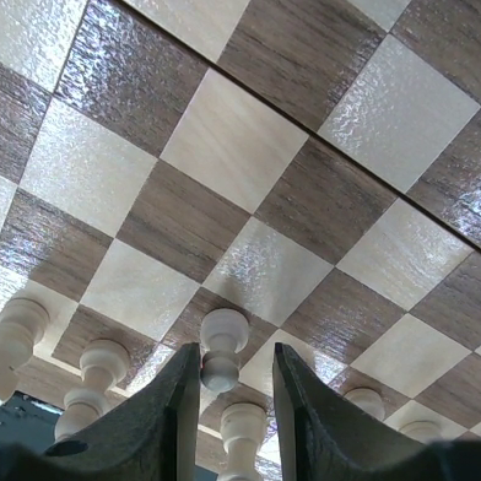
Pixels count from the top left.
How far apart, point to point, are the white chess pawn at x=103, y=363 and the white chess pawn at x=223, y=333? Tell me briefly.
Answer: Straight line: 44 mm.
